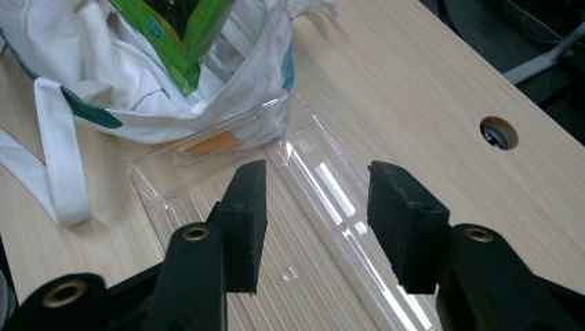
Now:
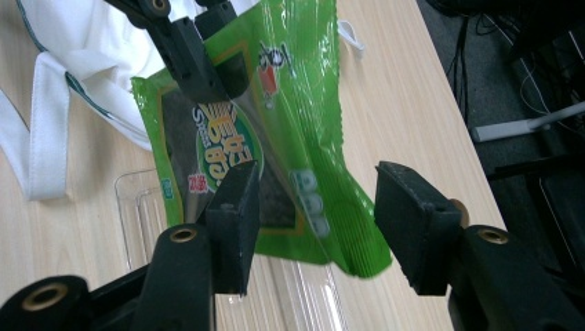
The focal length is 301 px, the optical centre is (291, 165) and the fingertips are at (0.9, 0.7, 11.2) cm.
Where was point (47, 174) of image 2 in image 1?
[69, 192]
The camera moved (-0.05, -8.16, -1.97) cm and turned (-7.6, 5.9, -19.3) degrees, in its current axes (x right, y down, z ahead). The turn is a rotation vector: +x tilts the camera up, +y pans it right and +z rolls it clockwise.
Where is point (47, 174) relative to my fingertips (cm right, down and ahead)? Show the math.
Same point in image 1: (69, 192)
Lens distortion: small
Corrected for the turn = (69, 192) rotated by (7.6, -5.9, 19.3) degrees = (25, 65)
Disparity in y = 65 - 174 = -109 px
Pixels from centre = 65 - 165 = -100 px
Depth = (focal length × move down - pixels from centre × move ahead) / disparity = (301 × (-8.16) - (-100) × (-1.97)) / (-109) = (-2456.16 - 197) / (-109) = -2653.16 / (-109) = 24.3 cm
Right of the camera ≈ -19.9 cm
Down from the camera ≈ 0.8 cm
From the fingertips = (right, down, depth) - fingertips = (-19.9, 0.8, 24.3) - (0.9, 0.7, 11.2) = (-20.8, 0.1, 13.1) cm
If I closed now, would that point be between the fingertips? no
